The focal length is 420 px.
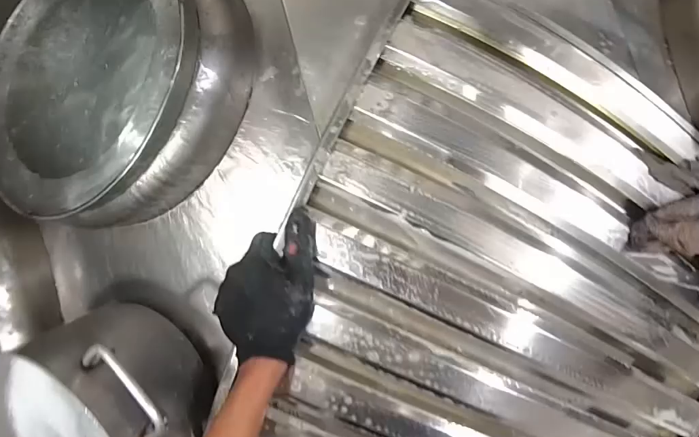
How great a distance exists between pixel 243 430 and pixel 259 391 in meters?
0.040

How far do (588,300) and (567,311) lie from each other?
0.098 ft

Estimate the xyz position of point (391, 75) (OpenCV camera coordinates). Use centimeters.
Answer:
(4.1, -15.1, 42.0)

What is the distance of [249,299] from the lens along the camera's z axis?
0.380 m

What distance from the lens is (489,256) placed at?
0.406 m

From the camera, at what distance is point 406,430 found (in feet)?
1.360

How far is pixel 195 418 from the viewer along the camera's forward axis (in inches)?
17.61

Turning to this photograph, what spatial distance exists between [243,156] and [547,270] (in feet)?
1.218

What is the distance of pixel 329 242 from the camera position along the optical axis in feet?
1.366

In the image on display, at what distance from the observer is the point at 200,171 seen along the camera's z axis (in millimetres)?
470

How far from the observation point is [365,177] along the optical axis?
1.351 ft

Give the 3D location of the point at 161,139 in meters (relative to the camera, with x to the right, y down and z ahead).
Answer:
(-0.189, -0.085, 0.386)

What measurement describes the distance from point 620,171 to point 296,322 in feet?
1.232

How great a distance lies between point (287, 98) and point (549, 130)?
0.298m

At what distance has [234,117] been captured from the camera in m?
0.475

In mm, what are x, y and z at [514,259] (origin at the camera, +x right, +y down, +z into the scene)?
(170, 39, 407)

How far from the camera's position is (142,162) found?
0.378 metres
